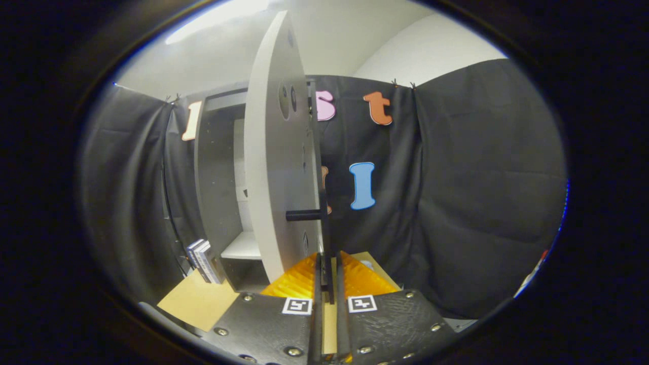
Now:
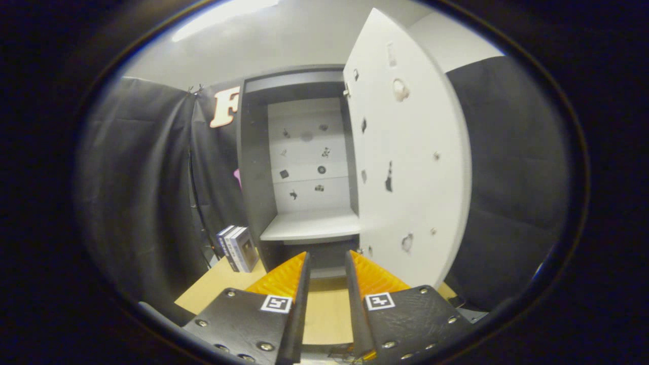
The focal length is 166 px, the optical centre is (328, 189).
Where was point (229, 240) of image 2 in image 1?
[198, 253]
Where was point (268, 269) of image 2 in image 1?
[233, 284]
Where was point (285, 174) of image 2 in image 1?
[246, 193]
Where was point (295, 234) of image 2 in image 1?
[255, 254]
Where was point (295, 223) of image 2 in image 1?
[255, 242]
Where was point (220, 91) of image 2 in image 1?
[195, 102]
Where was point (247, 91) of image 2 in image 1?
[207, 109]
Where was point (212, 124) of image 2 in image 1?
[183, 137]
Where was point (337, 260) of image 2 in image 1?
hidden
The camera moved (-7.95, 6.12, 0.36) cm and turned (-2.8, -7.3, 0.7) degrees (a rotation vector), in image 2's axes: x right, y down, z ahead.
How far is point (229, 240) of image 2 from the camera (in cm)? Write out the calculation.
Match in image 1: (198, 253)
Lens distortion: too large to triangulate
Estimated depth ≈ 63.7 cm
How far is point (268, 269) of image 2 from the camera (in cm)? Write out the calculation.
Match in image 1: (233, 284)
Lens distortion: too large to triangulate
Estimated depth ≈ 50.9 cm
